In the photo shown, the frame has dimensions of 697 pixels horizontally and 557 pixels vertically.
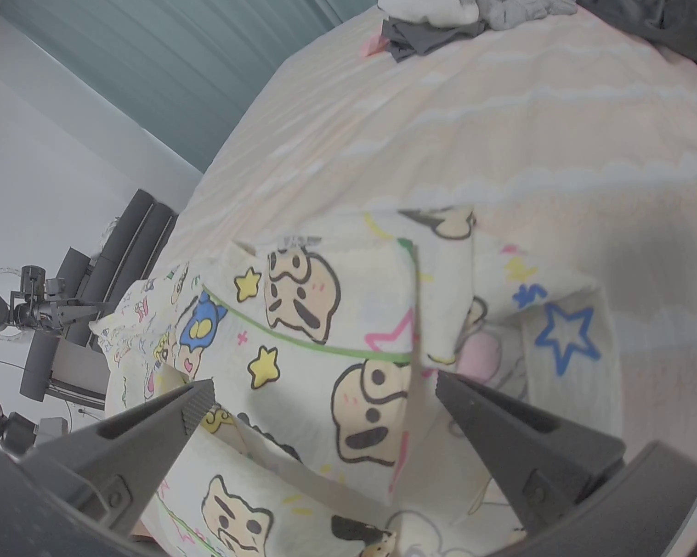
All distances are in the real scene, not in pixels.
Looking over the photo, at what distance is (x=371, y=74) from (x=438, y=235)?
11.43 inches

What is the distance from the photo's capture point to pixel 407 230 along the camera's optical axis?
111mm

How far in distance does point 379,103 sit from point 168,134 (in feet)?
6.90

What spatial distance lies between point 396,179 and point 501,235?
2.98 inches

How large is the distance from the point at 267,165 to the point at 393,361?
28.6cm

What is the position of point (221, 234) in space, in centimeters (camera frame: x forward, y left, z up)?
(26.1, 15.4, 5.2)

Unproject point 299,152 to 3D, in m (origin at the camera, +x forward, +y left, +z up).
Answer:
(0.240, 0.052, 0.140)

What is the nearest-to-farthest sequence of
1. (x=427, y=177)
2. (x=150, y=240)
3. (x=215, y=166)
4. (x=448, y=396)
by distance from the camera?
(x=448, y=396)
(x=427, y=177)
(x=215, y=166)
(x=150, y=240)

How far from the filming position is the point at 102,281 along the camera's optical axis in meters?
1.07

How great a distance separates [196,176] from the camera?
1.74 metres

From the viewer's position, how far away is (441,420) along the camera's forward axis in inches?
3.31

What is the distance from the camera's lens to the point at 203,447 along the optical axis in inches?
3.63

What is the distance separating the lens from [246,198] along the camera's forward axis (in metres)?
0.26

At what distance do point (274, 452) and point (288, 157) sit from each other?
0.28m

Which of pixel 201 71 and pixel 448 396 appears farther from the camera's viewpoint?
pixel 201 71

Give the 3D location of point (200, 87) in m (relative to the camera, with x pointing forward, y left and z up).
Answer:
(1.107, 0.965, 1.280)

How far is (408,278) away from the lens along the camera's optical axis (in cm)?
9.7

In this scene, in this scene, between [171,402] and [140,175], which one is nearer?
[171,402]

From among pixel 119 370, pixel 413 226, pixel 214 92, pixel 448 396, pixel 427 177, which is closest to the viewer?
pixel 448 396

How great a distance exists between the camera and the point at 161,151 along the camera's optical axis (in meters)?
1.42

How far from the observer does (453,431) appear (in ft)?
0.26

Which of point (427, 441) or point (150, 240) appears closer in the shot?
point (427, 441)
